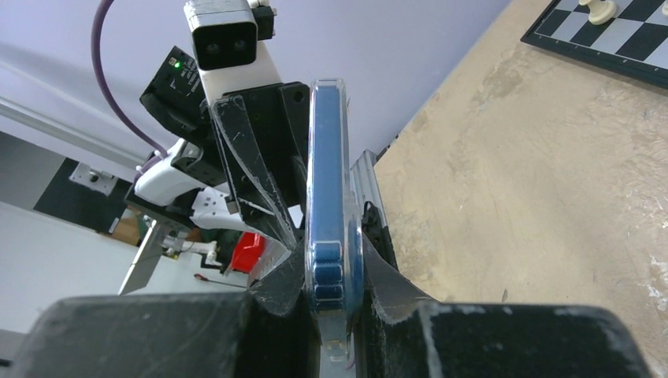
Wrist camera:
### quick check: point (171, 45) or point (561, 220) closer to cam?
Point (561, 220) is closer to the camera.

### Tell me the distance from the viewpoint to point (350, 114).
The camera is 77.8cm from point (350, 114).

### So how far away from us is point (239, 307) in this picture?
Its depth is about 3.3cm.

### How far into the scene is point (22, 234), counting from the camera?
About 242.7cm from the camera.

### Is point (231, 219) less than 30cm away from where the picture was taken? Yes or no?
No.

